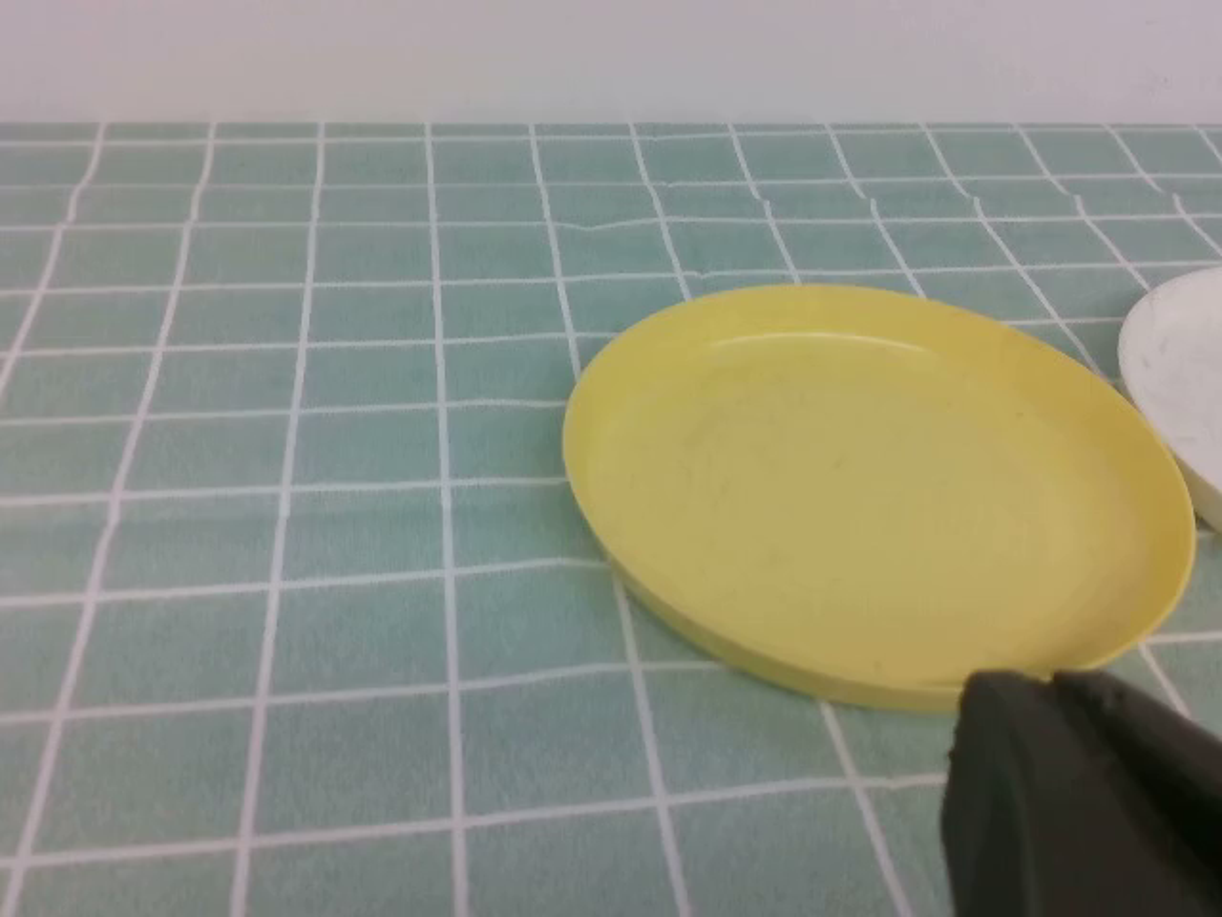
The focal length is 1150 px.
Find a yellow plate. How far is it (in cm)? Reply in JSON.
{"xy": [871, 495], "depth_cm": 40.0}
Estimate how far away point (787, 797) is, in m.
0.307
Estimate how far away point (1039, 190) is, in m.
0.594
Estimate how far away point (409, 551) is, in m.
0.369
